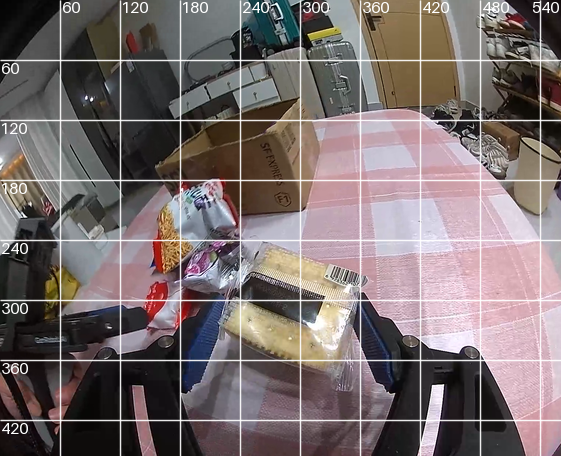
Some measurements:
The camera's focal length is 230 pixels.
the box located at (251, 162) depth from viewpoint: 0.23 m
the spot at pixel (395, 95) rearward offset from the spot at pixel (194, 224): 1.59 m
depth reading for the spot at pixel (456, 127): 1.09 m
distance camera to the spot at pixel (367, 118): 0.45 m
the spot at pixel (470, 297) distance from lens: 0.12 m
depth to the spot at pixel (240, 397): 0.12 m
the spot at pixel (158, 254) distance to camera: 0.18 m
